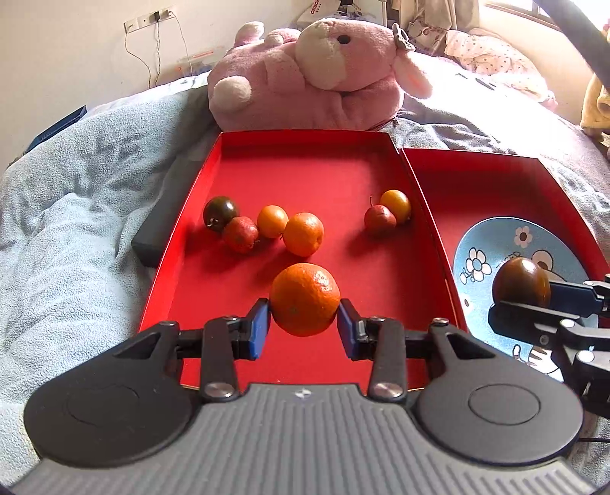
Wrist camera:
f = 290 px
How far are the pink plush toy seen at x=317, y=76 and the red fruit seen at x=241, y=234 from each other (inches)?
11.9 in
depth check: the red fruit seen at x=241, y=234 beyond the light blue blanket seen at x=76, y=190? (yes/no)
no
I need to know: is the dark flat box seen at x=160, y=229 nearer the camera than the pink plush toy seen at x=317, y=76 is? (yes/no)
yes
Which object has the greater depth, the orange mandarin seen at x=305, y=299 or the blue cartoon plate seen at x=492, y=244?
the blue cartoon plate
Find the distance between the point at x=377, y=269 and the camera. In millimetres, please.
257 mm
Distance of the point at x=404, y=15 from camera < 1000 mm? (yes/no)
no
